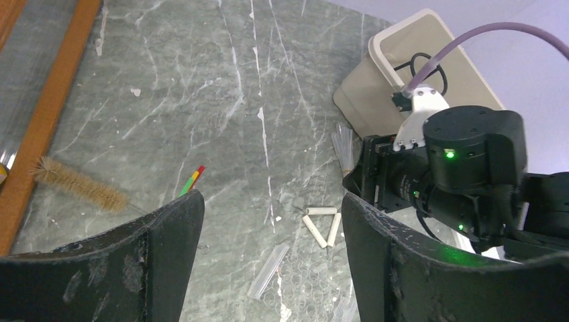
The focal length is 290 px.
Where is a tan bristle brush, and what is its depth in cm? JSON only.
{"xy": [54, 174], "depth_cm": 30.0}
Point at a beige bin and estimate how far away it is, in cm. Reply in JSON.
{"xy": [419, 35], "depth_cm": 52.7}
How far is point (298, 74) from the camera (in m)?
0.517
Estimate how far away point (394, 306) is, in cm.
7.9
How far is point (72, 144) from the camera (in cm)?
33.4
